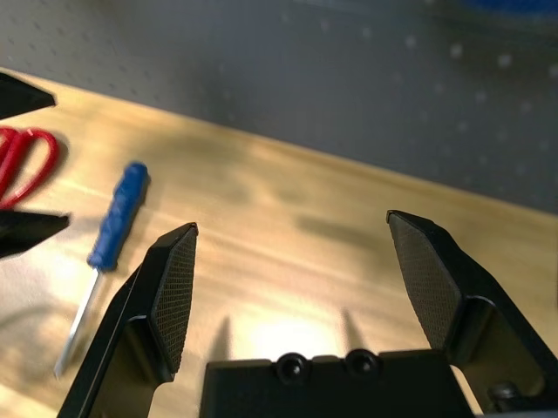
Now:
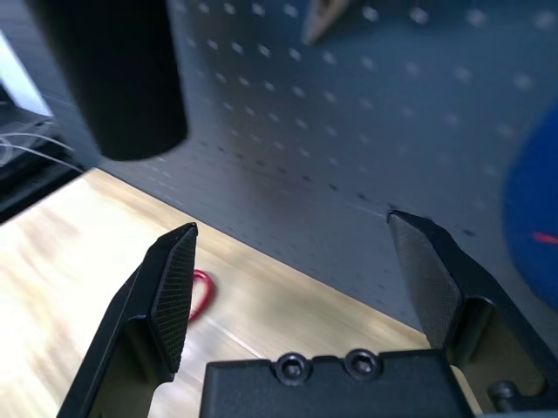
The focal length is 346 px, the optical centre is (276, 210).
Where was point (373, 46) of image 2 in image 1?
out of view
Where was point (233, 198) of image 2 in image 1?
[53, 18]
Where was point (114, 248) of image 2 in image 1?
out of view
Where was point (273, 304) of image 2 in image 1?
[141, 151]
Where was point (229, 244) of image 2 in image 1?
[76, 96]
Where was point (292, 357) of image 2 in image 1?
on the gripper
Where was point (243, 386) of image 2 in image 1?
on the gripper
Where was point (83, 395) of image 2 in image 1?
on the gripper
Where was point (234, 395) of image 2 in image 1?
on the gripper
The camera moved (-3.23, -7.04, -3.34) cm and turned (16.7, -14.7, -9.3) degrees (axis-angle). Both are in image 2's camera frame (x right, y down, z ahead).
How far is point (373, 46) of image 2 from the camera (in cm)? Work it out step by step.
Same point in image 1: out of view, so can't triangulate
Estimated depth ≈ 17.9 cm
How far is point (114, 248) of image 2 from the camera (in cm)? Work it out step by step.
Same point in image 1: out of view, so can't triangulate
Estimated depth ≈ 44.3 cm
